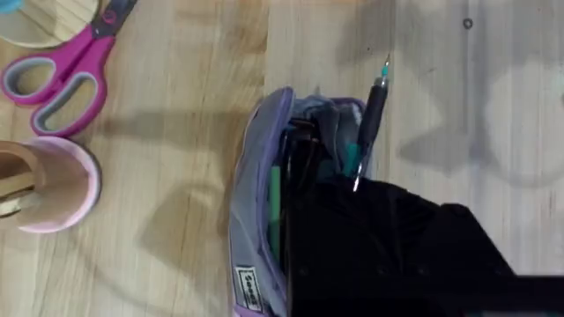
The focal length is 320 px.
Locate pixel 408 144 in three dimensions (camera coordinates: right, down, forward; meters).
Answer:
(0.136, -0.018, 0.339)

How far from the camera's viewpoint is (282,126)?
0.226 m

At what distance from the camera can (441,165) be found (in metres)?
0.344

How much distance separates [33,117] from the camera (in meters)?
0.271

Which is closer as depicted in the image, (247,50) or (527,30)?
(247,50)

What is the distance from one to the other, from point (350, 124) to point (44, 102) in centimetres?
25.9

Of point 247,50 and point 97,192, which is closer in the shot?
point 97,192

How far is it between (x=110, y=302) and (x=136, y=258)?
4.2 cm

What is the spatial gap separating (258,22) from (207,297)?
26.8 cm

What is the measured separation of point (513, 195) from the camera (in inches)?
14.06

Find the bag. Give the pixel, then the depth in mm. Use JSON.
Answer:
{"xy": [251, 185], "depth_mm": 225}

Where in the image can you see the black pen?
[373, 110]

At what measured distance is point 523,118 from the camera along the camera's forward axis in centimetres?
36.5

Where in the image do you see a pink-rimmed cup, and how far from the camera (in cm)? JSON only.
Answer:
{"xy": [53, 185], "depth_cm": 22.4}

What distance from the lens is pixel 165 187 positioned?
295 millimetres

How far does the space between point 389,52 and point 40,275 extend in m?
0.392

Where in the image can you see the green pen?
(275, 208)

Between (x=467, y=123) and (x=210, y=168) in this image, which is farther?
(x=467, y=123)

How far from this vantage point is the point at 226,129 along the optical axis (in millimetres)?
307

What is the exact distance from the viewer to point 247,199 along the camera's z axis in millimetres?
224

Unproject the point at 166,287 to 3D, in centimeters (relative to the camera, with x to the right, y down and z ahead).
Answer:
(-10.2, 11.4, 29.0)
